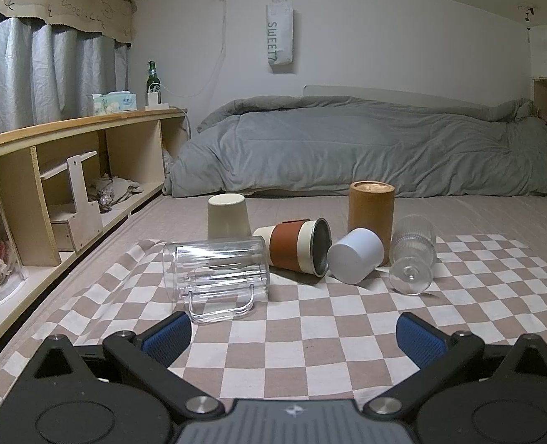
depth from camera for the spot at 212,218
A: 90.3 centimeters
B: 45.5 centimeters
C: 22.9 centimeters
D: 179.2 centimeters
B
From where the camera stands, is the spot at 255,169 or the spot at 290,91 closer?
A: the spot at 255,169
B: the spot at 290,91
A
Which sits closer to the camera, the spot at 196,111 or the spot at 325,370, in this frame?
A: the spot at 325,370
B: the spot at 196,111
A
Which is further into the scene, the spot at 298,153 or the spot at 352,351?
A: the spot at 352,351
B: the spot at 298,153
B
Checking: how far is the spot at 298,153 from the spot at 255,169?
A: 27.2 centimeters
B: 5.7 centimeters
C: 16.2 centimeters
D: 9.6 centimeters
C
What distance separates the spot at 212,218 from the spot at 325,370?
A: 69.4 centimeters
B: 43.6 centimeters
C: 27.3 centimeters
C
